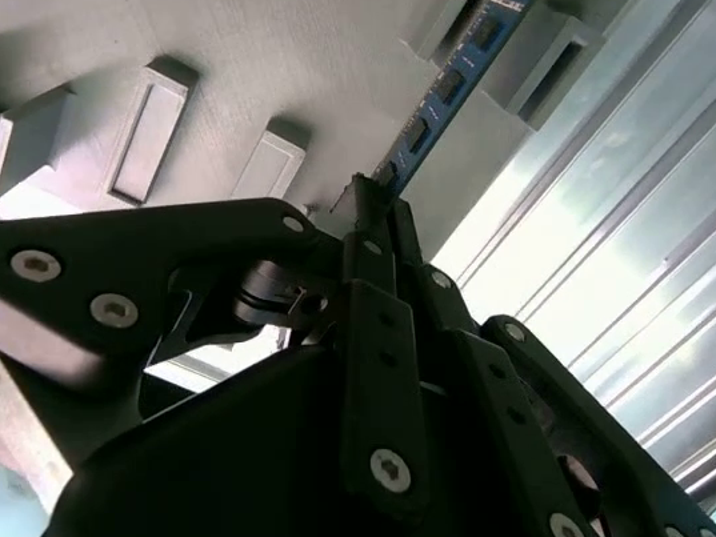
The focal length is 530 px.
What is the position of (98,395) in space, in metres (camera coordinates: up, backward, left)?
(-0.017, -0.071, 0.036)

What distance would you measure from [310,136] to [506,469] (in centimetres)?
15.6

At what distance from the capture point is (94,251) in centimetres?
8.2

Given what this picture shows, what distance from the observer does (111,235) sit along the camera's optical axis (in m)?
0.086

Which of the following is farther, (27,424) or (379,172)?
(379,172)

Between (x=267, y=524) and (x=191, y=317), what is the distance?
52 mm

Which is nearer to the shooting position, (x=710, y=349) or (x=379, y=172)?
(x=379, y=172)

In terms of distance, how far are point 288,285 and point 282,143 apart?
9.2 centimetres

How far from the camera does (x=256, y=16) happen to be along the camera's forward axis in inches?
7.12

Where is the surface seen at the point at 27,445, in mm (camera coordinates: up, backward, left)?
(-24, -70, 45)

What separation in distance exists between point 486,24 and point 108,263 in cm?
12.1

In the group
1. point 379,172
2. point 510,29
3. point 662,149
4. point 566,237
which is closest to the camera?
point 510,29

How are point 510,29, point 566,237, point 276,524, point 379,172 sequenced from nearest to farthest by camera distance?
point 276,524
point 510,29
point 379,172
point 566,237

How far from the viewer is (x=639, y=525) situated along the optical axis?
9.0 centimetres

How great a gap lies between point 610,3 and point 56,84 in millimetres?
204

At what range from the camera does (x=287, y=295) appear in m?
0.119

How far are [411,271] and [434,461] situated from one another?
6.1 cm

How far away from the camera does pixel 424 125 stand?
0.506ft

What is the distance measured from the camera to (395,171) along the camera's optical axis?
6.29 inches

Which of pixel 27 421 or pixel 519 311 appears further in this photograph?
pixel 519 311

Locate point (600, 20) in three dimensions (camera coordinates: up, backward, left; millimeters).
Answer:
(89, -189, -87)

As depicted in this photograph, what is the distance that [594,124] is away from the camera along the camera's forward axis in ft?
0.696

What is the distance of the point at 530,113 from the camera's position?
181mm
